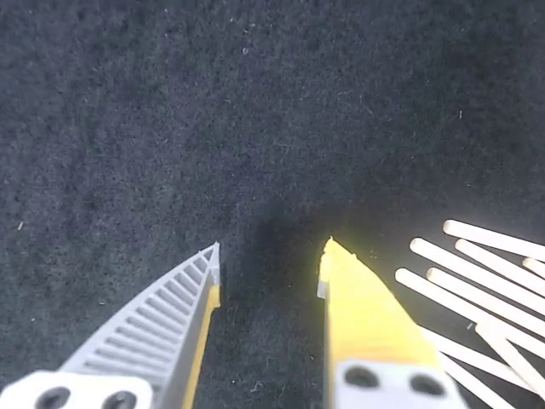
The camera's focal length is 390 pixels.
Along the camera's viewing axis, the spot at (352, 292) is 0.105 m out.
Judging by eye, the spot at (459, 363) is 0.150 m from the camera.
Judging by eye, the spot at (69, 56) is 0.131 m from the camera.
